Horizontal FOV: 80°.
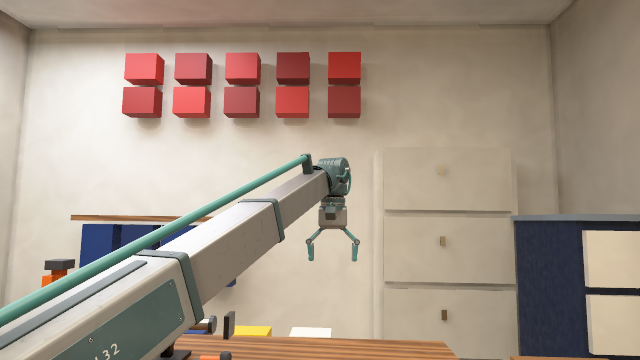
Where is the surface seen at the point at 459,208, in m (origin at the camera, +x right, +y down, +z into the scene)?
(1.181, 0.241, 3.231)

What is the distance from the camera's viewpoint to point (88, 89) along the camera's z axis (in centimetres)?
382.9

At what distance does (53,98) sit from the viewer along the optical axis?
3835mm

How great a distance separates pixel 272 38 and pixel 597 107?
2.90m

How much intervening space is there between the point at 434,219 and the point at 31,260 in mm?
3793

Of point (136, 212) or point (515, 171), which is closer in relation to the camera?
point (515, 171)

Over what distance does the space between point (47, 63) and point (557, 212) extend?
16.987ft

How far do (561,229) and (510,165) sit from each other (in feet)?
2.92

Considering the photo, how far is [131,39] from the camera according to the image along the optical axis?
386.6cm

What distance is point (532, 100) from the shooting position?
3.62 m

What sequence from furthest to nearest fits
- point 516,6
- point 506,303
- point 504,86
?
1. point 504,86
2. point 516,6
3. point 506,303

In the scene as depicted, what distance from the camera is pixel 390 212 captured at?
10.800 ft

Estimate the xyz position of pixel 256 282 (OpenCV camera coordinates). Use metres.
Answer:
(-0.591, 0.954, 3.555)

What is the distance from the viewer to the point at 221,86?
148.48 inches

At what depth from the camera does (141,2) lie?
3421 millimetres

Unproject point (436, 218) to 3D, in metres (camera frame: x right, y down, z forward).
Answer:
(0.986, 0.326, 3.230)

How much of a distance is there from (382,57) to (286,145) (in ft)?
4.18

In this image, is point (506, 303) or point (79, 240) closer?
point (506, 303)

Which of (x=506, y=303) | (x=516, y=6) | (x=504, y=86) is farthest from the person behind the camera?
(x=504, y=86)

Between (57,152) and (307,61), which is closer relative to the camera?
(307,61)

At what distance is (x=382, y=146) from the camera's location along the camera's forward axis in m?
3.64

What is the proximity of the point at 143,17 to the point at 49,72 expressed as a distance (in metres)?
1.16

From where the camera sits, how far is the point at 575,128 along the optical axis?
10.743ft
